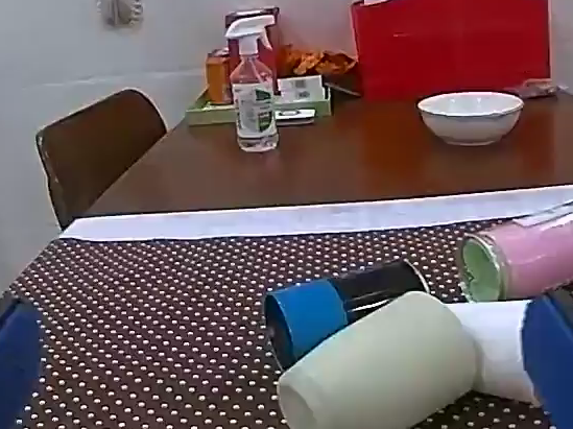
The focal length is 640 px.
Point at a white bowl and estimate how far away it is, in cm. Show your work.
Location: (460, 117)
Opposite edges: (423, 118), (518, 118)
Size in the image = 518 - 423 = 95 px
Real size ≈ 14.9 cm
Distance = focal length × real size / size in the image = 640 × 14.9 / 95 = 100.4 cm
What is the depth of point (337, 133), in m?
1.113
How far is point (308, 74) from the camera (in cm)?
140.7
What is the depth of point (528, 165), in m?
0.833
